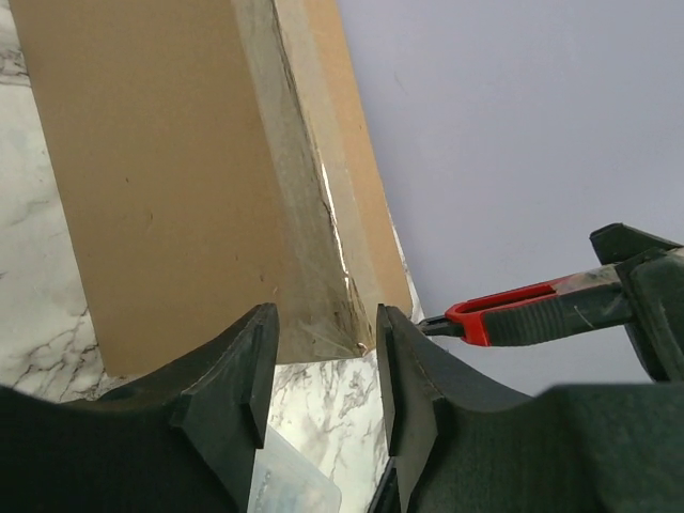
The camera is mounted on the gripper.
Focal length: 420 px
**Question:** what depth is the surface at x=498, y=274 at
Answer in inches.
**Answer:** ~27.8in

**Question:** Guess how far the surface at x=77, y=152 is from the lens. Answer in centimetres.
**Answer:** ~23.5cm

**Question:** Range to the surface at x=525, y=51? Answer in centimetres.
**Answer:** ~58.3cm

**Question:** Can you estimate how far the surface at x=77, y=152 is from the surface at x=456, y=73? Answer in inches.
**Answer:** ~21.7in

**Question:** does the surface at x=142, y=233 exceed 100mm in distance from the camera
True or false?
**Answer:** true

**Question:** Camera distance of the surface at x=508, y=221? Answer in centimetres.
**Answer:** ~67.1cm

